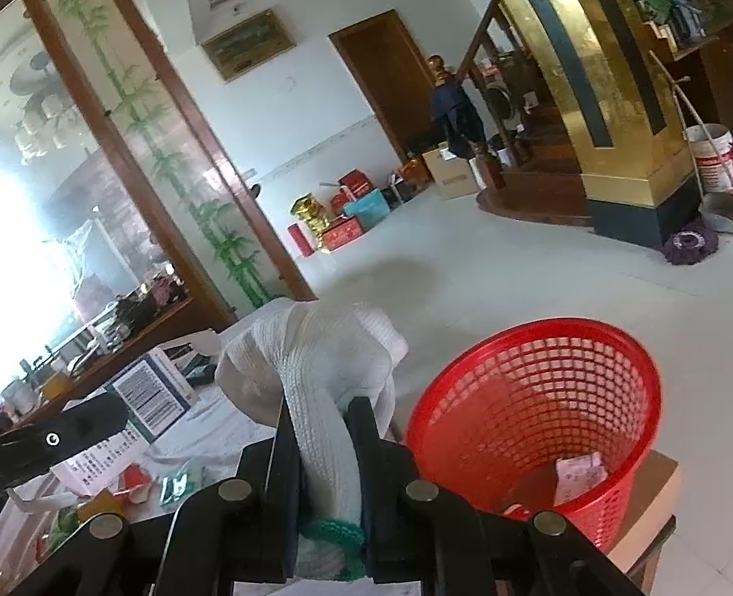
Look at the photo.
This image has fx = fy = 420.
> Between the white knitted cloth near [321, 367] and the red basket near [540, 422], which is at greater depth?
The red basket.
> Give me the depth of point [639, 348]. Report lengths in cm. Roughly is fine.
28 cm.
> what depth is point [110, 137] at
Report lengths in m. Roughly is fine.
0.97 m.
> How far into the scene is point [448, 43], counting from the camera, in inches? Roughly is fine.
184 in.
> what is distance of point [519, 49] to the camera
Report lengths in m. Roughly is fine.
2.83 m.
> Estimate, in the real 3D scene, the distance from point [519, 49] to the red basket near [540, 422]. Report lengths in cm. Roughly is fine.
342 cm.
